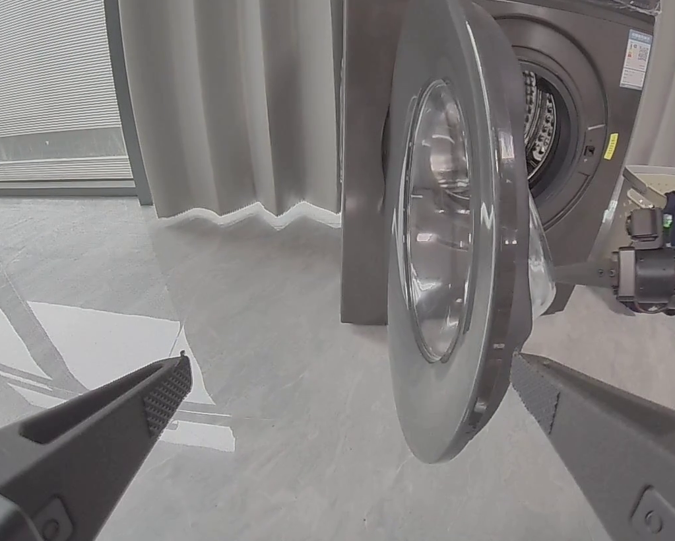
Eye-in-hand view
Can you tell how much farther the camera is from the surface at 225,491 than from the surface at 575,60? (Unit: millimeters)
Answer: 109 mm
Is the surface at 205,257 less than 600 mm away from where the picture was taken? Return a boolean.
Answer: false
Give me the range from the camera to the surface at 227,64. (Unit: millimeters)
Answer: 892 mm
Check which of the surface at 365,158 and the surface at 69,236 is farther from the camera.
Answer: the surface at 69,236
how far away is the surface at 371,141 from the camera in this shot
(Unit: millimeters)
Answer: 543 mm
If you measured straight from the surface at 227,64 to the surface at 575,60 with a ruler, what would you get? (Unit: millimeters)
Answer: 923 mm
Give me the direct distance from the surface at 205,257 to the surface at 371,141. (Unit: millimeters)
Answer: 712 mm
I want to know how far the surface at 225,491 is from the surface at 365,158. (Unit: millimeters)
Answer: 621 mm
